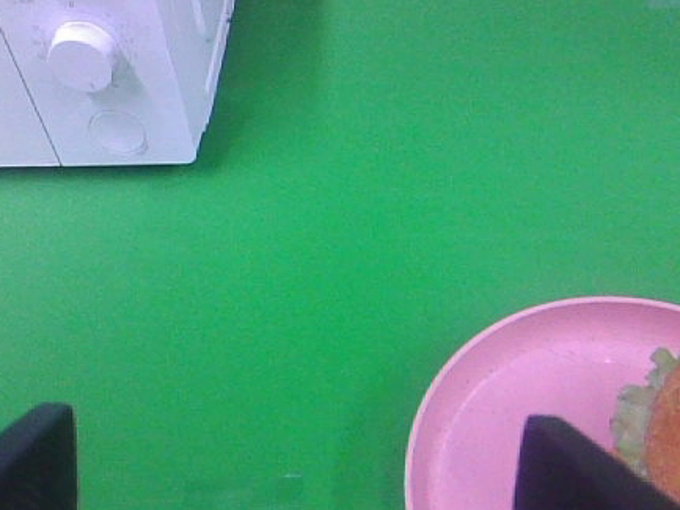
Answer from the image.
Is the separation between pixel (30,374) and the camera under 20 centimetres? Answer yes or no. no
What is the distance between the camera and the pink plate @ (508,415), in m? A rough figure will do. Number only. 0.40
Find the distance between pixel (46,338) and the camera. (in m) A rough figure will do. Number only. 0.44
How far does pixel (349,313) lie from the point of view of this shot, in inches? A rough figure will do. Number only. 17
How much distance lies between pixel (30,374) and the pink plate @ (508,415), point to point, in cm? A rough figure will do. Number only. 26
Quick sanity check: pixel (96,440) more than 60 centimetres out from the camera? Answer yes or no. no
